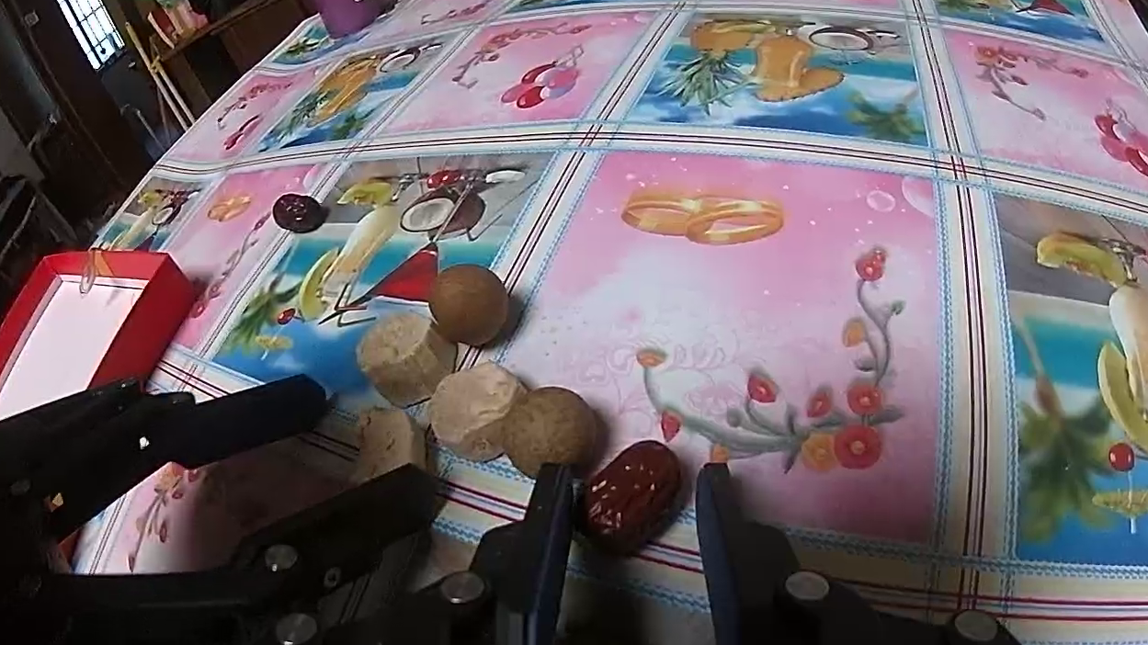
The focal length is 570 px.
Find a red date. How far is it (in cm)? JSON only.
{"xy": [634, 507], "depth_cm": 11.5}
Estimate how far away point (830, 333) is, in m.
0.15
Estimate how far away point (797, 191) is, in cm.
18.1
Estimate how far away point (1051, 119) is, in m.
0.19
